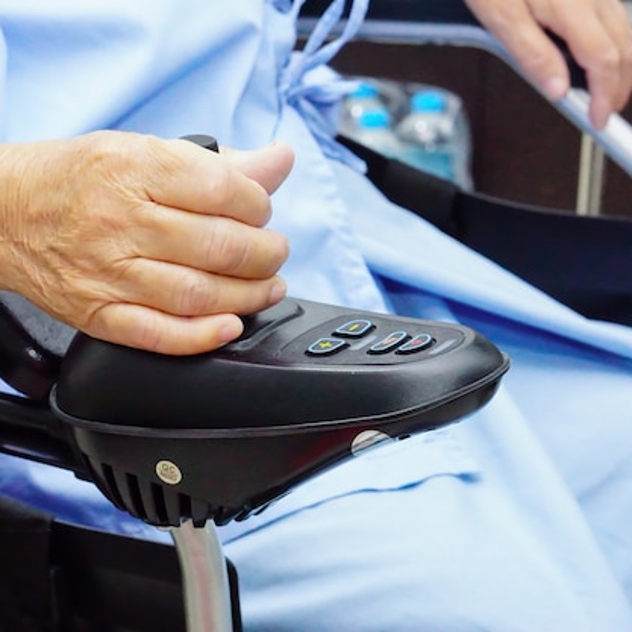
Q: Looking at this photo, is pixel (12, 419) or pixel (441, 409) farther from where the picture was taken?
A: The farther one is pixel (12, 419).
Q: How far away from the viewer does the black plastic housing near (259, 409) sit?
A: I'd estimate 23.9 inches.
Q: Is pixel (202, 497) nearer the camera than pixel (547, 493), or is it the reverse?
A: Pixel (202, 497) is the nearer one.
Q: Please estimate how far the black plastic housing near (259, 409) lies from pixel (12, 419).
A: approx 4.5 inches
